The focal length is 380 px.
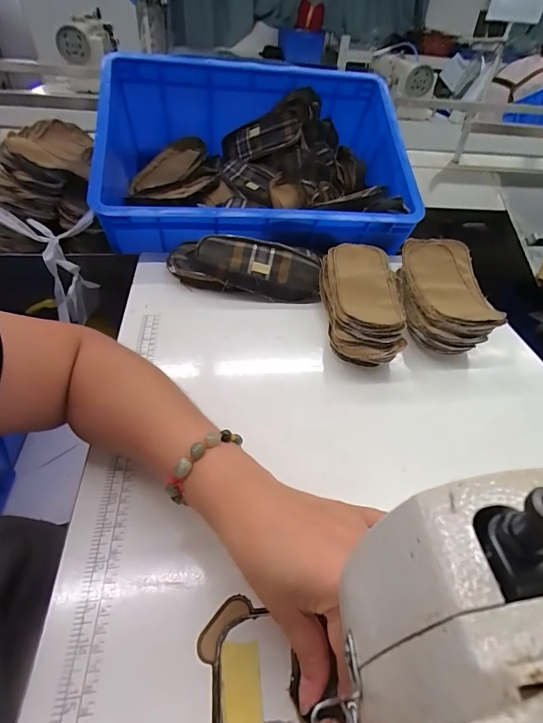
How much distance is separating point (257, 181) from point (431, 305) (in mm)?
443

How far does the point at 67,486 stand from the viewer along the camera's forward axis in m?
0.70

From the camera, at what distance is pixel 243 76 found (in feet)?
2.25

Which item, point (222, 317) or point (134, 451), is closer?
point (134, 451)

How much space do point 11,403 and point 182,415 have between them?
0.13 m

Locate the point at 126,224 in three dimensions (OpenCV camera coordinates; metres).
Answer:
(-0.215, -0.204, 0.564)

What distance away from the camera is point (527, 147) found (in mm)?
989

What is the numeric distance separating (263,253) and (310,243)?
13.5cm

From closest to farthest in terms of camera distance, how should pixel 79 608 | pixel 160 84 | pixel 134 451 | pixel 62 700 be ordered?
1. pixel 62 700
2. pixel 79 608
3. pixel 134 451
4. pixel 160 84

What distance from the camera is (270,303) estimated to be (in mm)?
538

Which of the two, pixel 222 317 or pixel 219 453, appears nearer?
pixel 219 453

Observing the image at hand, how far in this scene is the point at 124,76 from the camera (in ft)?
2.22

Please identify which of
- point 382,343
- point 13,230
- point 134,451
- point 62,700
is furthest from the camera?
point 13,230

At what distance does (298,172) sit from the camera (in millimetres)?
742

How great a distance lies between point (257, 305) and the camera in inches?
21.04

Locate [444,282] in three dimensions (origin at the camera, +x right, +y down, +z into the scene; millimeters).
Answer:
(247, -113, 540)

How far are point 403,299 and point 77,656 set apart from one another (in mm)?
501

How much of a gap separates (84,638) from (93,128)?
0.89 m

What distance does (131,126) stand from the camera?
0.78m

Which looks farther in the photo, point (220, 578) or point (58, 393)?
point (58, 393)

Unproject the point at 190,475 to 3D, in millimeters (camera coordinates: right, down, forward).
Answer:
(-55, 78, 259)

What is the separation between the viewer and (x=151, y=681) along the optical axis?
23.7cm

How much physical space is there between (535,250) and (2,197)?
1.06 metres
